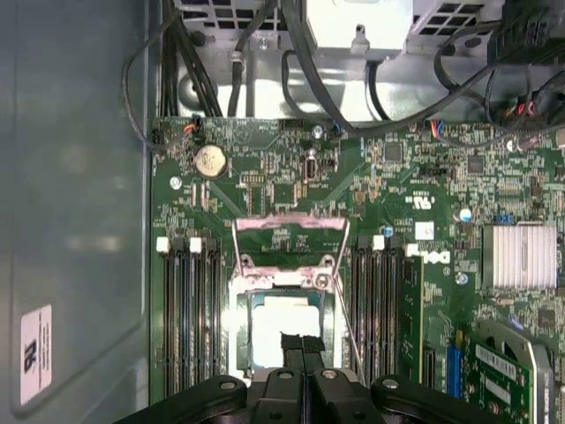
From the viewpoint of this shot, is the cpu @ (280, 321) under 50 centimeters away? Yes
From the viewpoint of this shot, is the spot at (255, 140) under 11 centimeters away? No
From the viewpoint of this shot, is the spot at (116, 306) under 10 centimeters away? No
